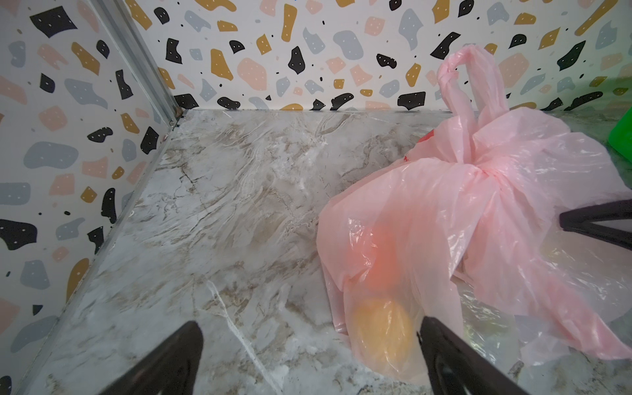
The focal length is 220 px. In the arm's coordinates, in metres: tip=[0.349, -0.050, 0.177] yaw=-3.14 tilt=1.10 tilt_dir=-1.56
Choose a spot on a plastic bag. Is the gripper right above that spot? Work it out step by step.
Plastic bag: pixel (464, 204)
Where the gripper would land: (315, 359)
Gap right in the image ≈ 0.103 m
Gap up in the image ≈ 0.075 m
Image right, in the arm's axes = (cos(yaw), sin(yaw)) = (cos(-3.14), sin(-3.14)) = (-1.000, -0.002)
Image up, in the arm's axes = (-sin(yaw), cos(yaw)) = (0.002, -1.000)
Move = gap right × image right + gap up × image up = 0.103 × (-1.000, -0.002) + 0.075 × (0.002, -1.000) = (-0.103, -0.075) m
Goal = tip + move = (0.349, -0.050) + (-0.103, -0.075) = (0.246, -0.125) m
Length of the move = √((-0.103)² + (-0.075)²) = 0.127 m
Lined up (within 0.02 m)? 0.127 ≥ 0.02, so no
